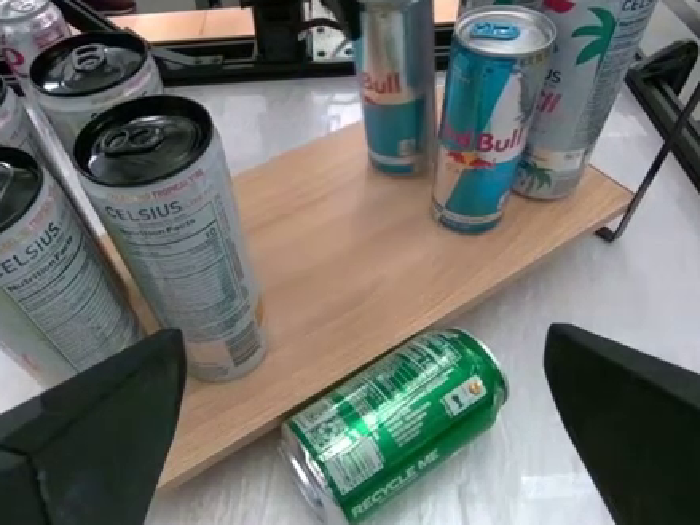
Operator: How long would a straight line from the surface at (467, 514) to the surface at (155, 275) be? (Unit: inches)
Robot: 8.6
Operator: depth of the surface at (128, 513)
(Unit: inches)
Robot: 3.0
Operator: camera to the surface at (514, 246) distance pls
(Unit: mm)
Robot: 359
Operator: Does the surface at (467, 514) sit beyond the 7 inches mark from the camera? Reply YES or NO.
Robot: YES
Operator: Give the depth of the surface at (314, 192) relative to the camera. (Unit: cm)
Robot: 39.5
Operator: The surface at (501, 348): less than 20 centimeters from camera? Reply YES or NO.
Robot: NO
